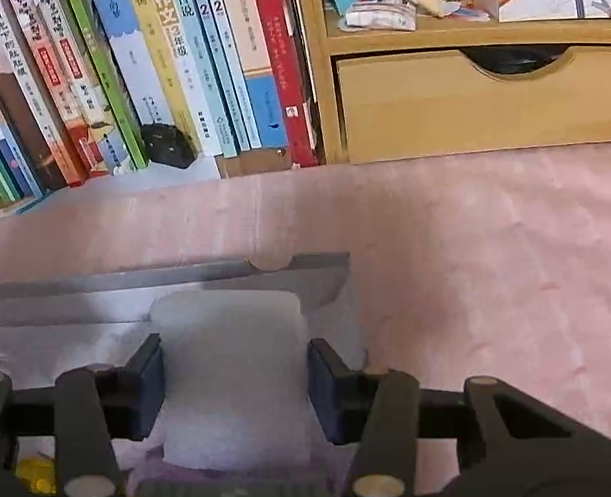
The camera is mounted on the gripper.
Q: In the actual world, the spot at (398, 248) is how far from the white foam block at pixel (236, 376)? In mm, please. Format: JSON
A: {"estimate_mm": 158}
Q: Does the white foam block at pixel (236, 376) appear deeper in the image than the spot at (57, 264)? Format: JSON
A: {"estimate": false}
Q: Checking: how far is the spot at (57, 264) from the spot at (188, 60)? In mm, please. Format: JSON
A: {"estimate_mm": 165}
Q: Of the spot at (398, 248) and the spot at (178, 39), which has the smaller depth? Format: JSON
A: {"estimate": "spot at (398, 248)"}
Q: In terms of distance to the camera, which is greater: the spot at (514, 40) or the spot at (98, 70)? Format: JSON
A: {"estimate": "spot at (98, 70)"}
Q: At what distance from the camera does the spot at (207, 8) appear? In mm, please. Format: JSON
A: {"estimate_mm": 292}
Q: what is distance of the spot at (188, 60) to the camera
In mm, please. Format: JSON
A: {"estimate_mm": 317}
